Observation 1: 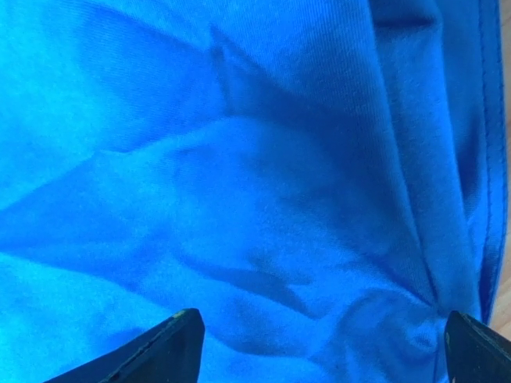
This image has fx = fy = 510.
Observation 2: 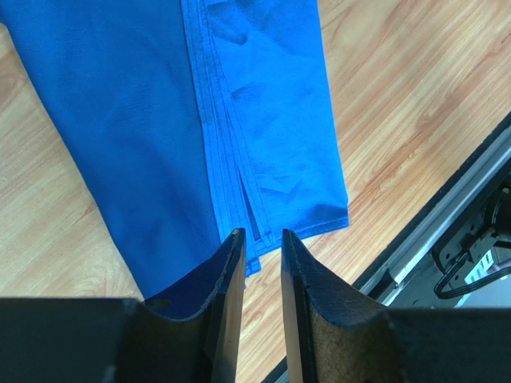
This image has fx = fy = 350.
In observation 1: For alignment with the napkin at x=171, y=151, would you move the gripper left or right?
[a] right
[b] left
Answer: b
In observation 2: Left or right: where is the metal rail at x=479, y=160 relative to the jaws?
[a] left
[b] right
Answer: b
